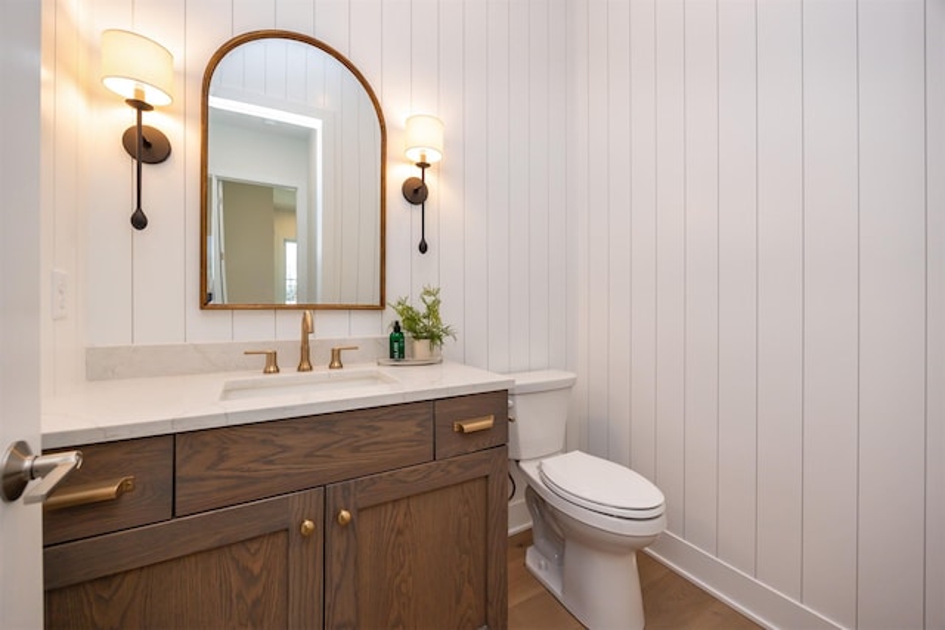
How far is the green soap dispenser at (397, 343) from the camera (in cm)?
153.1
